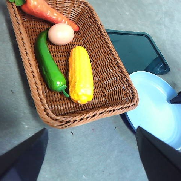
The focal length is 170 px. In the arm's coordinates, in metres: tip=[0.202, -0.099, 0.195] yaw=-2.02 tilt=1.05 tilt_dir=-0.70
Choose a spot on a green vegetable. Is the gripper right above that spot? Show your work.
Green vegetable: at (48, 66)
Spot straight below the gripper: (45, 177)
Offset right in the picture ≈ -0.032 m
Offset up in the picture ≈ 0.170 m
Picture right, in the arm's axes = (cos(yaw), sin(yaw)) = (cos(-2.02), sin(-2.02)) = (-0.434, -0.901)
Picture up, in the arm's axes = (-sin(yaw), cos(yaw)) = (0.901, -0.434)
Move = offset right × picture right + offset up × picture up = -0.032 × (-0.434, -0.901) + 0.170 × (0.901, -0.434) = (0.167, -0.045) m
Goal = tip + move = (0.202, -0.099) + (0.167, -0.045) = (0.369, -0.144) m
Distance to move = √(0.167² + (-0.045)²) = 0.173 m
Lined up (within 0.02 m)? 0.173 ≥ 0.02, so no
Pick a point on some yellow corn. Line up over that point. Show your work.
Yellow corn: at (81, 75)
Spot straight below the gripper: (45, 177)
Offset right in the picture ≈ 0.025 m
Offset up in the picture ≈ 0.156 m
Picture right, in the arm's axes = (cos(yaw), sin(yaw)) = (cos(-2.02), sin(-2.02)) = (-0.434, -0.901)
Picture up, in the arm's axes = (-sin(yaw), cos(yaw)) = (0.901, -0.434)
Move = offset right × picture right + offset up × picture up = 0.025 × (-0.434, -0.901) + 0.156 × (0.901, -0.434) = (0.130, -0.090) m
Goal = tip + move = (0.202, -0.099) + (0.130, -0.090) = (0.332, -0.189) m
Distance to move = √(0.130² + (-0.090)²) = 0.158 m
Lined up before moving (within 0.02 m)? 0.158 ≥ 0.02, so no
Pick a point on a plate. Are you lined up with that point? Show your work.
Plate: at (157, 109)
Spot straight below the gripper: (45, 177)
Offset right in the picture ≈ 0.253 m
Offset up in the picture ≈ 0.172 m
Picture right, in the arm's axes = (cos(yaw), sin(yaw)) = (cos(-2.02), sin(-2.02)) = (-0.434, -0.901)
Picture up, in the arm's axes = (-sin(yaw), cos(yaw)) = (0.901, -0.434)
Move = offset right × picture right + offset up × picture up = 0.253 × (-0.434, -0.901) + 0.172 × (0.901, -0.434) = (0.045, -0.303) m
Goal = tip + move = (0.202, -0.099) + (0.045, -0.303) = (0.247, -0.402) m
Distance to move = √(0.045² + (-0.303)²) = 0.306 m
Lined up (within 0.02 m)? 0.306 ≥ 0.02, so no
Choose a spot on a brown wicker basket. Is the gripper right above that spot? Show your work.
Brown wicker basket: at (22, 56)
Spot straight below the gripper: (45, 177)
Offset right in the picture ≈ -0.075 m
Offset up in the picture ≈ 0.153 m
Picture right, in the arm's axes = (cos(yaw), sin(yaw)) = (cos(-2.02), sin(-2.02)) = (-0.434, -0.901)
Picture up, in the arm's axes = (-sin(yaw), cos(yaw)) = (0.901, -0.434)
Move = offset right × picture right + offset up × picture up = -0.075 × (-0.434, -0.901) + 0.153 × (0.901, -0.434) = (0.170, 0.001) m
Goal = tip + move = (0.202, -0.099) + (0.170, 0.001) = (0.372, -0.098) m
Distance to move = √(0.170² + 0.001²) = 0.170 m
Lined up (within 0.02 m)? 0.170 ≥ 0.02, so no
